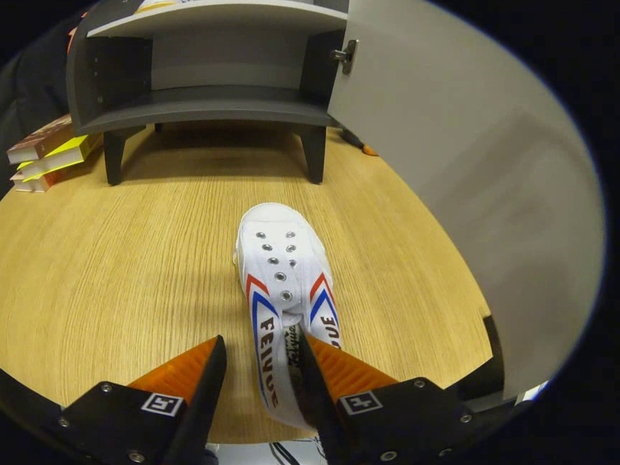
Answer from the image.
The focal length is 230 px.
Can you tell how far the grey shoe cabinet at pixel column 214, row 107 is from the camera? In cm, please. Answer in JSON.
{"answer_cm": 23.2}
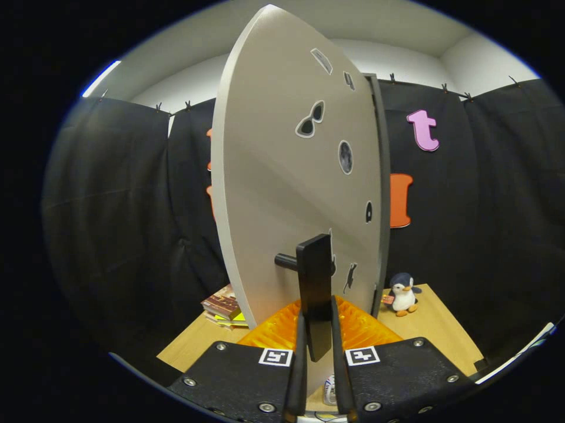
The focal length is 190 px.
Can you tell how far pixel column 408, row 238 is from the camera? In cm, please. Answer in JSON.
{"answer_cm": 80.2}
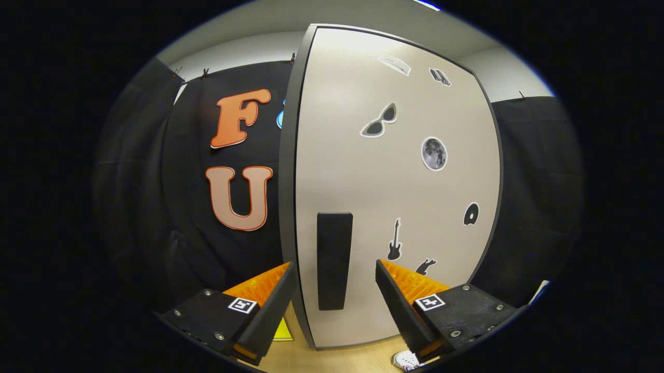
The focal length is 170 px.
Can you tell how far pixel column 409, row 74 is from the camera? In cm, please. Answer in JSON.
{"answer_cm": 17.2}
